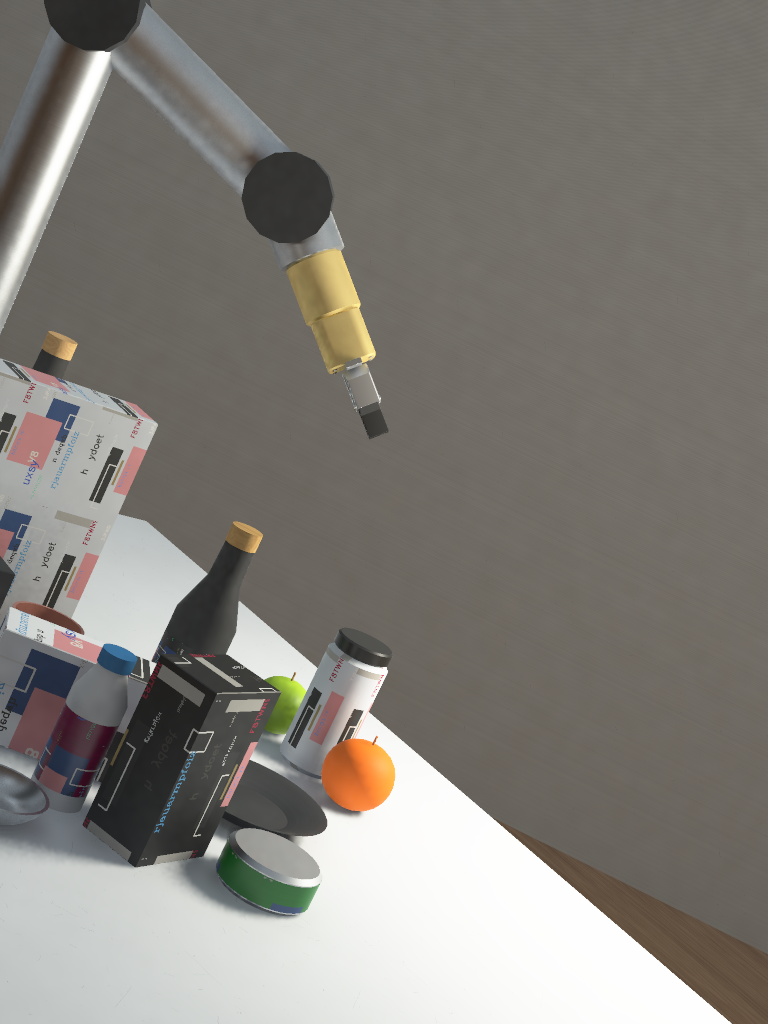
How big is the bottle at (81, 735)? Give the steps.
Actual size ≈ 14.2 cm
Edge pixels: (49, 807), (122, 647)
Size in the image = √((122 − 49)² + (807 − 647)²) = 176 px
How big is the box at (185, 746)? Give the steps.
Actual size ≈ 18.6 cm
Edge pixels: (130, 863), (229, 656)
Size in the image = √((229 − 130)² + (863 − 656)²) = 229 px
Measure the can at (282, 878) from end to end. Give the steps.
Actual size ≈ 8.3 cm
Edge pixels: (223, 849), (314, 895)
Size in the image = √((314 − 223)² + (895 − 849)²) = 102 px
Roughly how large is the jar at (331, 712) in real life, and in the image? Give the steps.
Actual size ≈ 15.3 cm
Edge pixels: (303, 772), (369, 635)
Size in the image = √((369 − 303)² + (772 − 635)²) = 152 px
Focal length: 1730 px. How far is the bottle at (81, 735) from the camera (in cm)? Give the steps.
Depth = focal length × actual size ÷ size in the image = 1730 × 14.2 ÷ 176 = 139.6 cm
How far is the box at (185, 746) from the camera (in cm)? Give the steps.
Depth = focal length × actual size ÷ size in the image = 1730 × 18.6 ÷ 229 = 140.5 cm
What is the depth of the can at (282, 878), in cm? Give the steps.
Depth = focal length × actual size ÷ size in the image = 1730 × 8.3 ÷ 102 = 140.8 cm
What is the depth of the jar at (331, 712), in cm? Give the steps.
Depth = focal length × actual size ÷ size in the image = 1730 × 15.3 ÷ 152 = 174.1 cm
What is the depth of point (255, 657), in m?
2.056
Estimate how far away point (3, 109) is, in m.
3.957
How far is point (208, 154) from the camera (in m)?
1.790
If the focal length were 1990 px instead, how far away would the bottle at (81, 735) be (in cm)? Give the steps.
Depth = focal length × actual size ÷ size in the image = 1990 × 14.2 ÷ 176 = 160.6 cm
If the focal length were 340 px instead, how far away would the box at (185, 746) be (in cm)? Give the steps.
Depth = focal length × actual size ÷ size in the image = 340 × 18.6 ÷ 229 = 27.6 cm
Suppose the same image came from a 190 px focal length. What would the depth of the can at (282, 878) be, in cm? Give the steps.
Depth = focal length × actual size ÷ size in the image = 190 × 8.3 ÷ 102 = 15.5 cm
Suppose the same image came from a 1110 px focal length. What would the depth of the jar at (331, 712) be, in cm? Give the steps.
Depth = focal length × actual size ÷ size in the image = 1110 × 15.3 ÷ 152 = 111.7 cm
